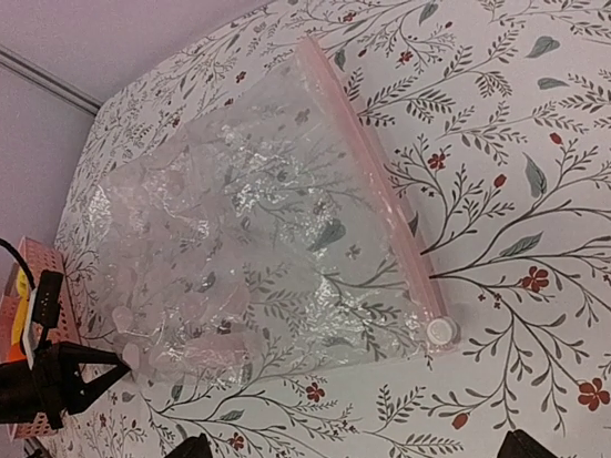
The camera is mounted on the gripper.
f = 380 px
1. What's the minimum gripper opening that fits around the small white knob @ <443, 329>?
Around 1.8 centimetres
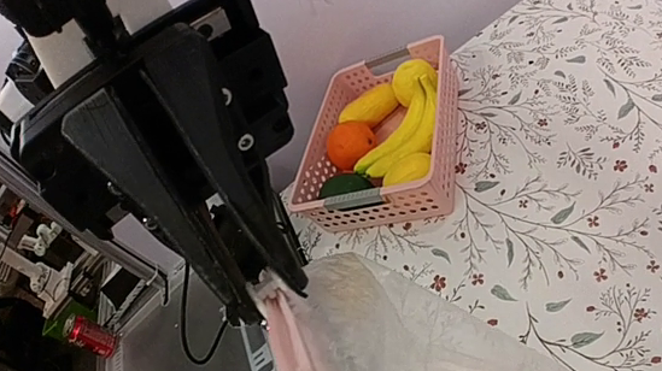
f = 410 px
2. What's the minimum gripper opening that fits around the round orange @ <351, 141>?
Around 7.3 centimetres
